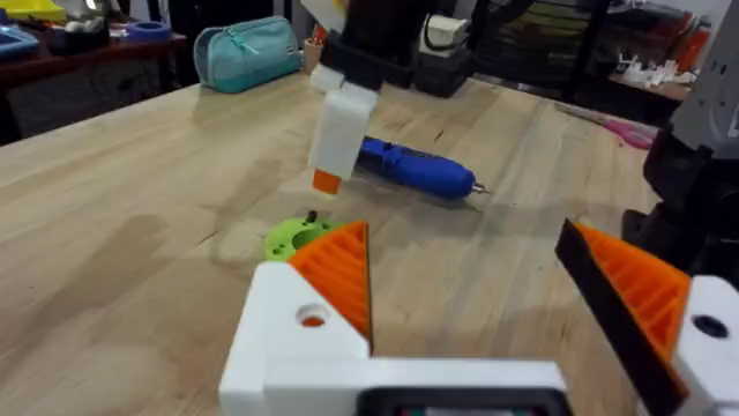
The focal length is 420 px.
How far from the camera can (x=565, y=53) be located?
169.9 cm

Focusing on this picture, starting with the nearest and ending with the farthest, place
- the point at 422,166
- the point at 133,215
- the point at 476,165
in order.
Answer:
the point at 133,215 → the point at 422,166 → the point at 476,165

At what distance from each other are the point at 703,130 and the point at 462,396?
35.3cm

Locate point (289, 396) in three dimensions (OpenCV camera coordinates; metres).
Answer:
(-0.016, 0.038, 0.086)

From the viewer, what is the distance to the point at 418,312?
37.0 cm

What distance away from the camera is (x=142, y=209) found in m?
0.45

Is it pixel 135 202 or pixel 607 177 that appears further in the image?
pixel 607 177

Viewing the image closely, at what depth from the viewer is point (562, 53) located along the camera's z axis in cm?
170.3

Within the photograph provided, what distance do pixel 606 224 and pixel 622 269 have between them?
43.4 centimetres

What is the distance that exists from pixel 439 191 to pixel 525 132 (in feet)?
0.99

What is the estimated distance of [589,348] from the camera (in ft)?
1.17

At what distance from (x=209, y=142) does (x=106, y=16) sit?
0.98 metres

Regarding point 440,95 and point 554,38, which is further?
point 554,38

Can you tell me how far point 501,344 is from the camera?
13.83 inches

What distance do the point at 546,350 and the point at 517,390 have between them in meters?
0.31

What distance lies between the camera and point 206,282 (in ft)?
1.23

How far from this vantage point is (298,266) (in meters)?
0.13

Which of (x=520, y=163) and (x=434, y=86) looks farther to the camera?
(x=434, y=86)

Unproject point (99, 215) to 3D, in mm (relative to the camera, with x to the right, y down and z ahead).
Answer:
(-274, 3, 432)

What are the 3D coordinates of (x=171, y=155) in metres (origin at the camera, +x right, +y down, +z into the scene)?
(-0.251, -0.073, 0.543)

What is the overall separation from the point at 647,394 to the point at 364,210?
391 millimetres

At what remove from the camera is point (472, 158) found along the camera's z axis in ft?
2.06

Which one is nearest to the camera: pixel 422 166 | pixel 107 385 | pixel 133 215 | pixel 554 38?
pixel 107 385
